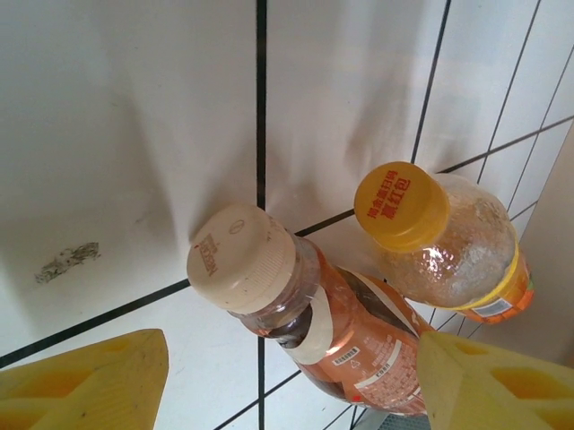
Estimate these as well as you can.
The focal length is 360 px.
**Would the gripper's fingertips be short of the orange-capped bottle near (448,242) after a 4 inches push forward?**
No.

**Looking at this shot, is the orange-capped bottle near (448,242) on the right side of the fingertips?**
Yes.

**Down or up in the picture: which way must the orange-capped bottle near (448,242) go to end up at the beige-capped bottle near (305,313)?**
Down.

